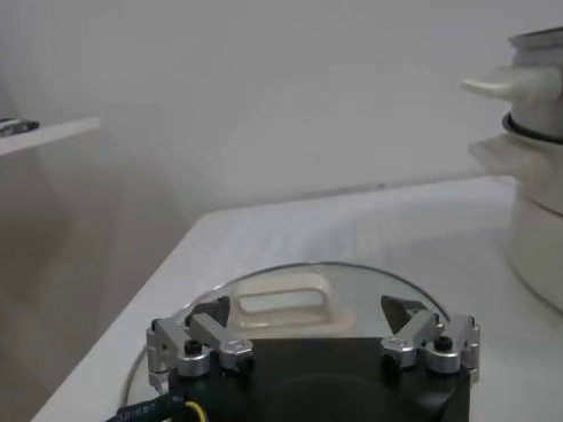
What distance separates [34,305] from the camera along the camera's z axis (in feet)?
2.88

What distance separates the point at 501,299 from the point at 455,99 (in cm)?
38.1

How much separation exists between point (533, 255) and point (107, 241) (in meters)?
0.75

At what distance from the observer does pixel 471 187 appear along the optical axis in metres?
0.60

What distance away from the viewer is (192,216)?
0.74 m

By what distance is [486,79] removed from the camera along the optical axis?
0.29 m

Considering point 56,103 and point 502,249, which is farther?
point 56,103

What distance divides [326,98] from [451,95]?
0.659 ft

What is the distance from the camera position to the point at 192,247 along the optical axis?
0.58 meters

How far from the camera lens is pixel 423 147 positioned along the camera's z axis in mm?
637

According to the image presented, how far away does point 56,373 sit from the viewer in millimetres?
952

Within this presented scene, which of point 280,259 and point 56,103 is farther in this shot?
point 56,103

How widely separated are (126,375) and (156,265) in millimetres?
474

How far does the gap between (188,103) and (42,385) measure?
0.85 meters

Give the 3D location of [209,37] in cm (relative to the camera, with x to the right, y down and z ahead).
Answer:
(-11.8, -28.4, 61.9)

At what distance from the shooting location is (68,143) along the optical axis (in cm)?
71.8

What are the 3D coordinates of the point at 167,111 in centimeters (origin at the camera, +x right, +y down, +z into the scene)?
(-20.2, -17.6, 67.3)

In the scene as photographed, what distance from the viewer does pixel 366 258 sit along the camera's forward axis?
45.5 centimetres

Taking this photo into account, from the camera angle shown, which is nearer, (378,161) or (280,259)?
(280,259)

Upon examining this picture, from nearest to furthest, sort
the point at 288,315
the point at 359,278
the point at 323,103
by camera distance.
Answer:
1. the point at 288,315
2. the point at 359,278
3. the point at 323,103

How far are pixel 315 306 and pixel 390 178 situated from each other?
0.41 meters

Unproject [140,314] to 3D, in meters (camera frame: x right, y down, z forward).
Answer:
(-0.160, 0.118, 0.427)

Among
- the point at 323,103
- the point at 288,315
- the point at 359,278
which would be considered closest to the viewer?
the point at 288,315
